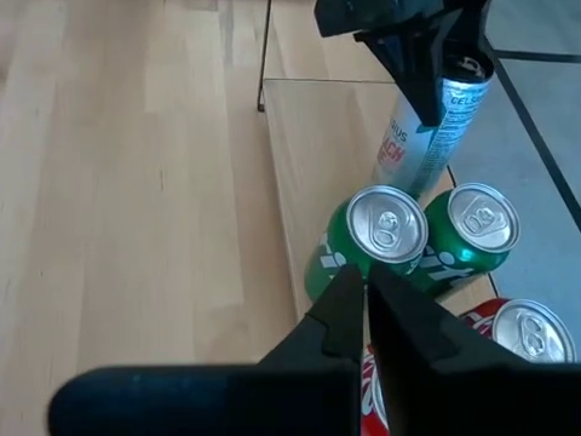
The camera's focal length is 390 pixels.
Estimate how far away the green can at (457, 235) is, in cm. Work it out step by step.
Real size ~ 6.0 cm
Edge pixels: (436, 198), (480, 275)
Apparent size = sqrt((480 - 436)**2 + (275 - 198)**2) = 89 px
Depth = focal length * real size / apparent size = 390 * 6.0 / 89 = 26.3 cm
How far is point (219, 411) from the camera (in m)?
0.037
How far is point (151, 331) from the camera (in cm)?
34.6
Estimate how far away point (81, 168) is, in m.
0.403
